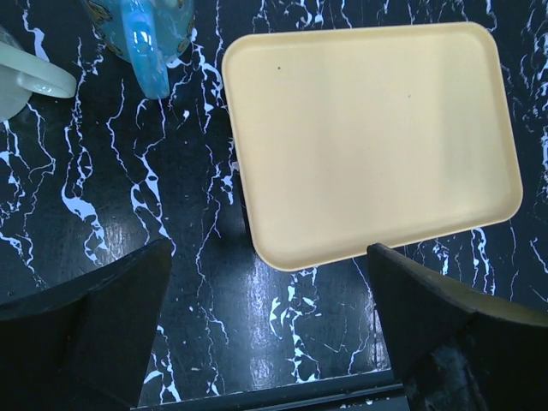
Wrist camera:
Question: What is the projected distance from the fingertips to the light blue cup along the approach direction?
Answer: Close to 13.5 cm.

Question: 10 cm forward along the gripper axis — would that still leave it short of the handle at <145, 50>? Write 1 for yes and 0 for no.
Answer: 1

Question: Tell me which way, left or right, the TCP should go for the light blue cup.
Answer: That's left.

